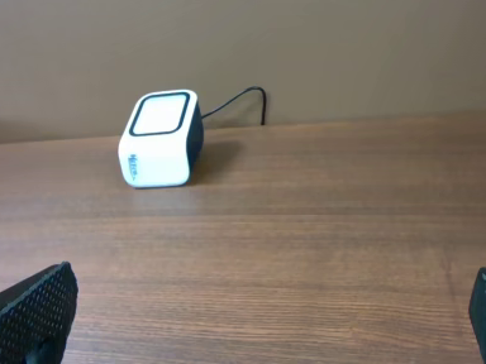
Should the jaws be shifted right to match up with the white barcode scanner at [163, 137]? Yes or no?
No
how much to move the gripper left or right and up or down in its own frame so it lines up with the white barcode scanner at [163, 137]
It's 0.137 metres left and 0.140 metres down in the gripper's frame.
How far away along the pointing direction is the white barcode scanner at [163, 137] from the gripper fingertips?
Around 0.384 metres forward.
